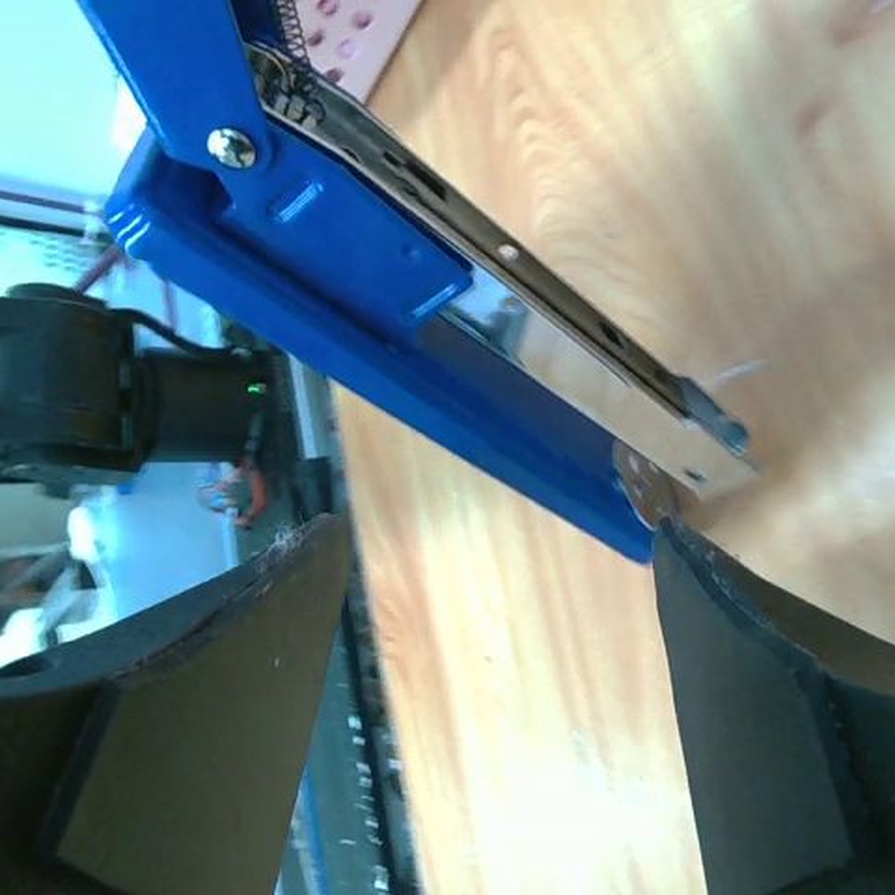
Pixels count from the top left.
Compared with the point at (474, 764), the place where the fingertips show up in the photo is higher.
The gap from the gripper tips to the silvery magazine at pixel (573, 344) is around 4.5 centimeters.
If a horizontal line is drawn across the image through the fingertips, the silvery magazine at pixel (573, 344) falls above it.
